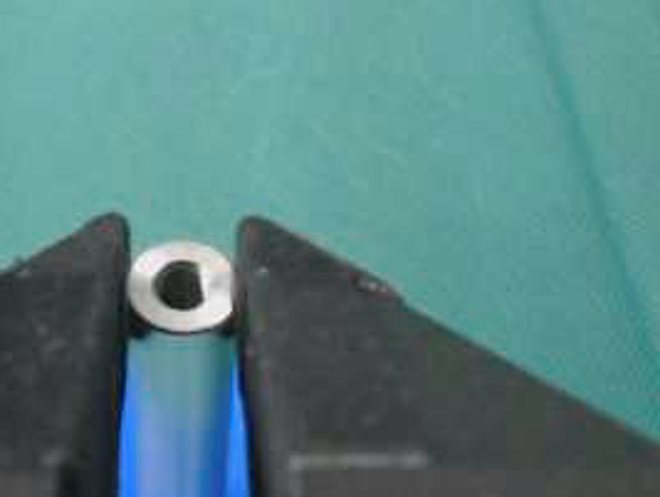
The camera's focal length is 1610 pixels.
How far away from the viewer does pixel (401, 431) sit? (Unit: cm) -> approximately 10.1 centimeters
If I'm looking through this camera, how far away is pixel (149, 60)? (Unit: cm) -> approximately 29.8 centimeters
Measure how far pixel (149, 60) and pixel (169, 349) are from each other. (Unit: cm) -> approximately 16.2 centimeters
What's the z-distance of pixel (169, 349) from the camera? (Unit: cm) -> approximately 14.3 centimeters
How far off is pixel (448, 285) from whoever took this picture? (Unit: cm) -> approximately 27.9 centimeters
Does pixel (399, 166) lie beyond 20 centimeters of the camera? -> yes
